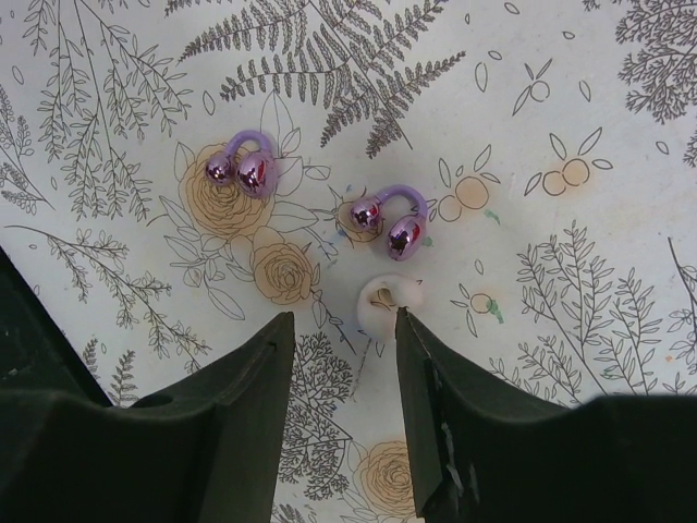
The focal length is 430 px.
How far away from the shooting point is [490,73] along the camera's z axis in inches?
5.95

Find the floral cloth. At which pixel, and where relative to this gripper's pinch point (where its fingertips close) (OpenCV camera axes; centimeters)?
[566,131], offset (7.9, -6.7, 0.1)

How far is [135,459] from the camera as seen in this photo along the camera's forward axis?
0.046m

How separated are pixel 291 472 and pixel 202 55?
7.32 inches

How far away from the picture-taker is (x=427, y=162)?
0.161 meters

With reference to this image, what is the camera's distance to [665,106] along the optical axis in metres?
0.144

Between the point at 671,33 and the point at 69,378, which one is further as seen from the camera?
the point at 69,378

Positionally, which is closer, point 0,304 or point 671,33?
point 671,33

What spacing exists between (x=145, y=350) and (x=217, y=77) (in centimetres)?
12.7

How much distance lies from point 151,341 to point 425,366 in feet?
0.498

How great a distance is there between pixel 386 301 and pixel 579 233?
0.077 m

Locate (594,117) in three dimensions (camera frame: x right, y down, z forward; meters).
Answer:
(0.086, -0.052, 0.148)

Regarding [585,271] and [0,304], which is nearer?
[585,271]

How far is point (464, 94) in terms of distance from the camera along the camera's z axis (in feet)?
0.505

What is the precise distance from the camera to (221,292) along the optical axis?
0.188 meters

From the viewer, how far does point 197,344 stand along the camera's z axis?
0.640 ft

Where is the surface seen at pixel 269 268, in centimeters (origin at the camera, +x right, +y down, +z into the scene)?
(-3.4, 0.1, 18.1)

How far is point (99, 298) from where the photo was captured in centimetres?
20.0
